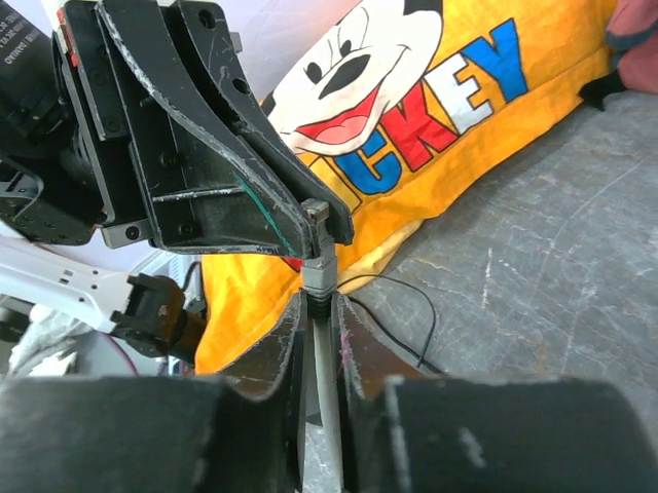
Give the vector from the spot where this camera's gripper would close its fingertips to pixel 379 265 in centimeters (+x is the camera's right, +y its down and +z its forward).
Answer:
(6.3, 0.0, 31.5)

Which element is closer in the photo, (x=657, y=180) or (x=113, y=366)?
(x=657, y=180)

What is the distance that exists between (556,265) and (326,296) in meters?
0.307

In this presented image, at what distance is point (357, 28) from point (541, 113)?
0.717 ft

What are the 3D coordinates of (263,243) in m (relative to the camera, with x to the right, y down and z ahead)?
(-0.023, -0.001, 0.146)

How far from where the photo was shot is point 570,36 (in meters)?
0.379

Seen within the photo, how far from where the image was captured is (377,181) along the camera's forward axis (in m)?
0.413

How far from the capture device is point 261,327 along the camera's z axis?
0.448m

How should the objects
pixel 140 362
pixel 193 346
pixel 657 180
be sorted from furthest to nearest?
1. pixel 140 362
2. pixel 193 346
3. pixel 657 180

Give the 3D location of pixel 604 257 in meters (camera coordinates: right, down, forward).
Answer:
(0.241, 0.008, 0.346)

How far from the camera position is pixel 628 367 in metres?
0.297

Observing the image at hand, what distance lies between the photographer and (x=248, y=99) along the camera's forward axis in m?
0.161

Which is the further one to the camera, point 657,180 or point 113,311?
point 113,311

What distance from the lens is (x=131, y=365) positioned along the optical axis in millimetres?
645

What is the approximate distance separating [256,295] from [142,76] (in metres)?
0.316

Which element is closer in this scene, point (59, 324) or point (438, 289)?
point (438, 289)

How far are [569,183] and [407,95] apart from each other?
0.606 feet

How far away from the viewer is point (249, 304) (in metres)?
0.442

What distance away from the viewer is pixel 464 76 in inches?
15.18

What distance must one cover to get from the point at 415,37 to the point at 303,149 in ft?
0.514

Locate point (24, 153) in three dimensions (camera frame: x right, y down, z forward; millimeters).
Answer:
(-174, -54, 229)

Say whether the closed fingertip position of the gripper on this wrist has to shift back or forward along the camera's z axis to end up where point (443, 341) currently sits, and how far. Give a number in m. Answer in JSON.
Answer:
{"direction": "forward", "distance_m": 0.239}

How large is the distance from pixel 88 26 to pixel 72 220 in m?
0.145

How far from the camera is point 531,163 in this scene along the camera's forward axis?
43.7 centimetres

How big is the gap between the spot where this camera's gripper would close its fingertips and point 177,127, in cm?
9.2

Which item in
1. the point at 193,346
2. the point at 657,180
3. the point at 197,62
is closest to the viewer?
the point at 197,62

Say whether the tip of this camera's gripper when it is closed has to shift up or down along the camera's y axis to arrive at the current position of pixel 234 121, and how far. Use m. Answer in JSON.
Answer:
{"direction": "up", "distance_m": 0.069}
